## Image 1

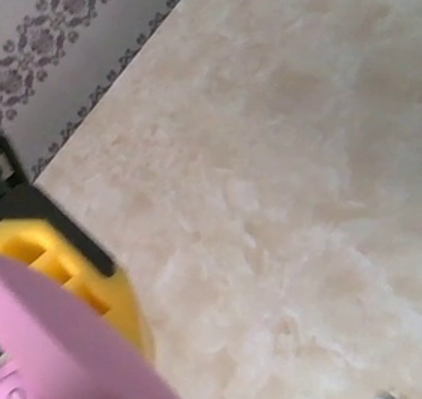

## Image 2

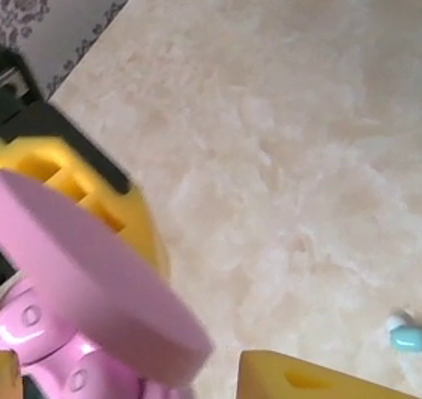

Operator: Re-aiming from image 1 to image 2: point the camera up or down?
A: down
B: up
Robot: A
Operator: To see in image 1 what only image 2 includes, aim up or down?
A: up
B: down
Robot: B
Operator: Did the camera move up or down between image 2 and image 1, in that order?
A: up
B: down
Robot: A
